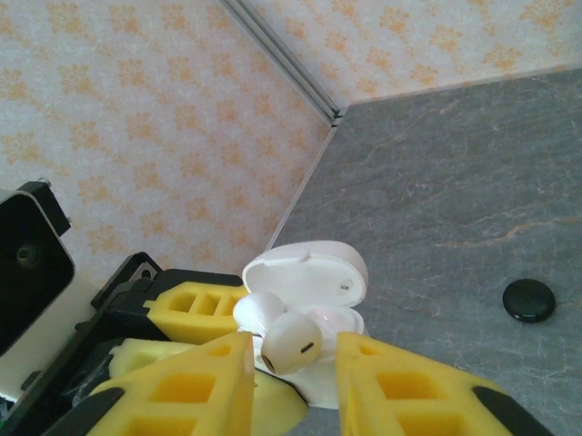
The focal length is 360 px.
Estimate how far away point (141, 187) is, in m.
0.685
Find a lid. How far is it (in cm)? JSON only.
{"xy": [316, 272], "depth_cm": 11.4}
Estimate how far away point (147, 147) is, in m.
0.683
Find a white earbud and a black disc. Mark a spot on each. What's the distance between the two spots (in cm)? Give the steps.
White earbud: at (257, 309), depth: about 11.1 cm
Black disc: at (528, 300), depth: about 38.5 cm
Gap in the image plane: about 27.5 cm
Depth gap = 38.5 - 11.1 = 27.4 cm
Straight-line distance = sqrt(gap in the image plane^2 + depth gap^2) = sqrt(27.5^2 + 27.4^2) = 38.8 cm
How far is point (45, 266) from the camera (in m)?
0.148
